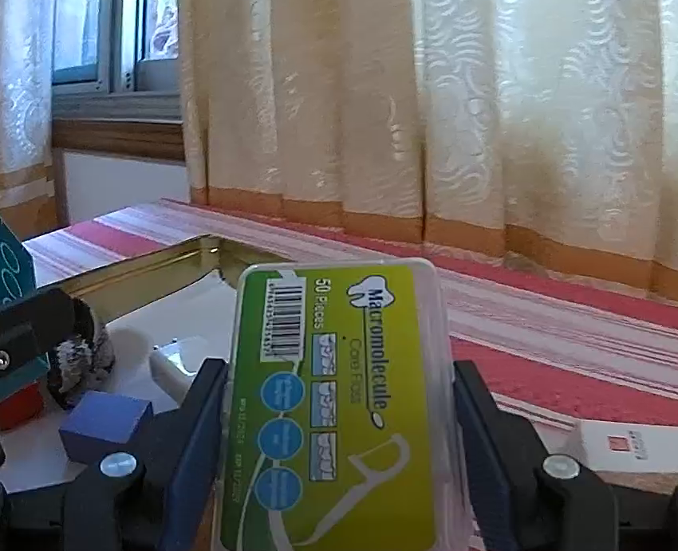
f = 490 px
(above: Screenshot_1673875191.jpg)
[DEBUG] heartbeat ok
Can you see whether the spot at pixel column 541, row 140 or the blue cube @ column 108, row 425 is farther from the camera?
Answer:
the spot at pixel column 541, row 140
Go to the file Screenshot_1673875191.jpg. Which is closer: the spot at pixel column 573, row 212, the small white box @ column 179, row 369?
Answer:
the small white box @ column 179, row 369
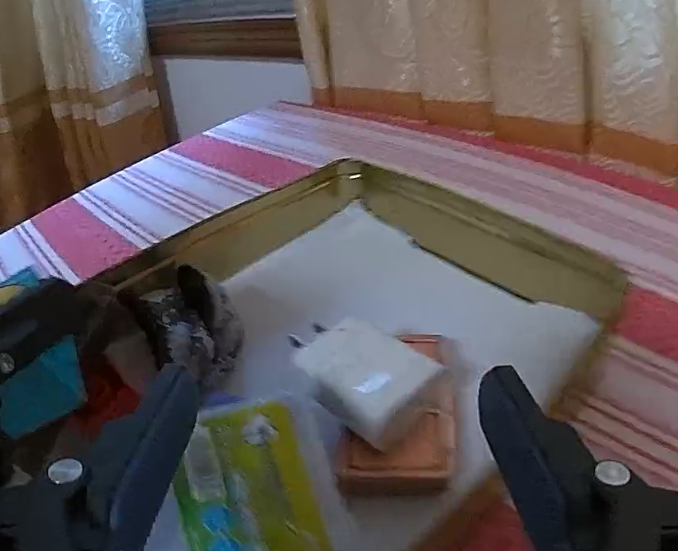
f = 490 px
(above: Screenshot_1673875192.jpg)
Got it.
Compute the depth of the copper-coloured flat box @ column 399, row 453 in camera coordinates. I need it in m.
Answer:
0.172 m
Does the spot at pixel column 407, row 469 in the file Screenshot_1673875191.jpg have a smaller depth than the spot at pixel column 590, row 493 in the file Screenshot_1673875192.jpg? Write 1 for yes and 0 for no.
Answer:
0
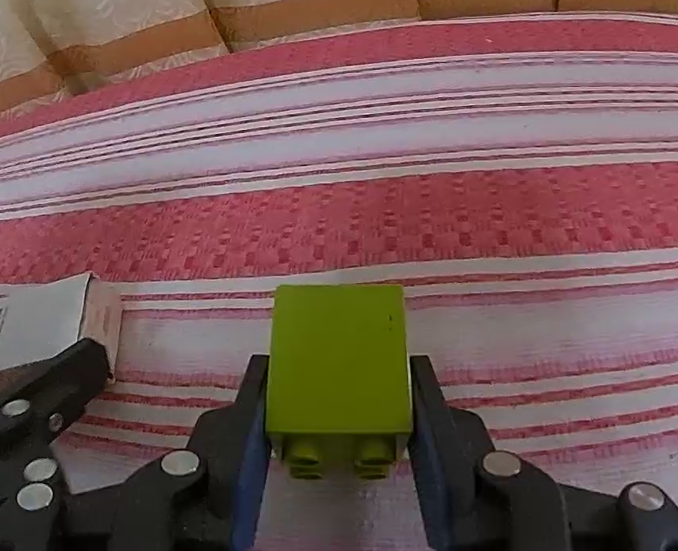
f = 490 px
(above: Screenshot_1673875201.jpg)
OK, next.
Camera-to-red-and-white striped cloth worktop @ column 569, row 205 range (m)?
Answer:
0.180 m
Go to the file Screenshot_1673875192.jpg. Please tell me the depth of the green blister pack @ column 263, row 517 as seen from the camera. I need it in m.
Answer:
0.133 m
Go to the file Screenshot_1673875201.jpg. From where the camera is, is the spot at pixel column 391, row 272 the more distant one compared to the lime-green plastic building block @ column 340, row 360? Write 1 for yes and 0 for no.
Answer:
1
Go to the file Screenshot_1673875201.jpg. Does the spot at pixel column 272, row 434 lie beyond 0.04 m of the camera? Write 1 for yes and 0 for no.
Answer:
1
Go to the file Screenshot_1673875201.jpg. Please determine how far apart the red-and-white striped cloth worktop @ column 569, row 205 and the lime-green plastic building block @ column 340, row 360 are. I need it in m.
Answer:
0.127 m
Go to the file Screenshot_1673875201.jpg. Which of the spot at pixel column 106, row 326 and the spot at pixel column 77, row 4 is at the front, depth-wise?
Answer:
the spot at pixel column 106, row 326
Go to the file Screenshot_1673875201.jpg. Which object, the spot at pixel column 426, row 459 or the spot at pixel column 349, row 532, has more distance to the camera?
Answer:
the spot at pixel column 349, row 532
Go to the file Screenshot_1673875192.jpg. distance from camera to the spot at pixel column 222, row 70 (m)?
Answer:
0.739 m
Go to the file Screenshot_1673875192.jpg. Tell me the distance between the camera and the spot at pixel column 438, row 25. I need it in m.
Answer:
0.415 m
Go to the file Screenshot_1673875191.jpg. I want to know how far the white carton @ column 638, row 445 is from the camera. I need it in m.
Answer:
0.203 m
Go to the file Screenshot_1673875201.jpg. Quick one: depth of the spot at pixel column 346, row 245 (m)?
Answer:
0.187 m
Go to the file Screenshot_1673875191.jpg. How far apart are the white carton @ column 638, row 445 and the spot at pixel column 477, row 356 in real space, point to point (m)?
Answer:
0.143 m
